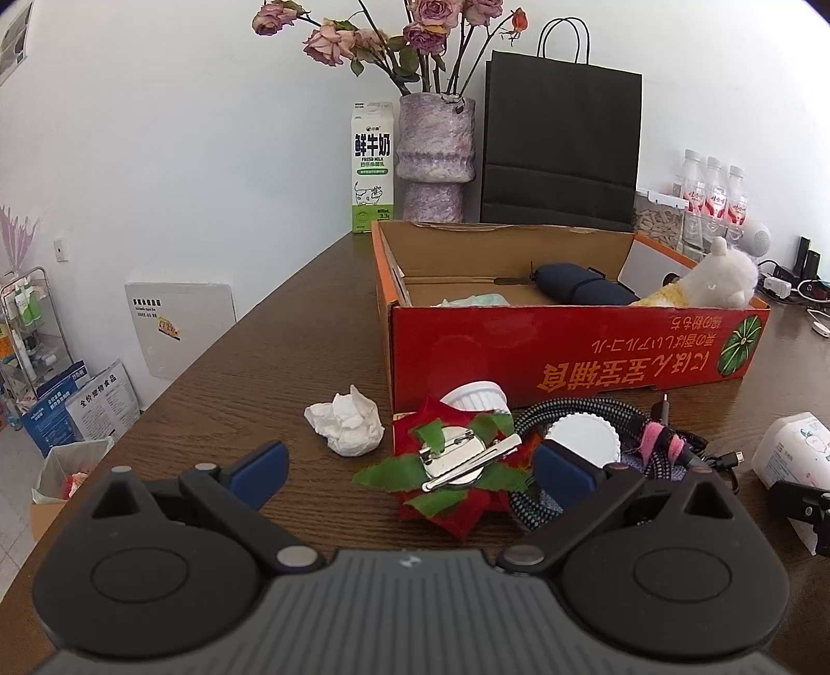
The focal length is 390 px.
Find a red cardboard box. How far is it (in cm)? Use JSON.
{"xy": [540, 348], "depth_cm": 20.8}
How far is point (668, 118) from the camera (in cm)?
52.4
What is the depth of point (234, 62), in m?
0.60
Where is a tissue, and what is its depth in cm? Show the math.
Location: (350, 420)
Endpoints: (334, 398), (362, 454)
Size in the image = √((362 - 334)² + (454 - 398)²) = 63 px
Real size ≈ 3.3 cm
Distance = focal length × real size / size in the image = 390 × 3.3 / 63 = 20.4 cm
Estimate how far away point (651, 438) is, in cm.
16.1
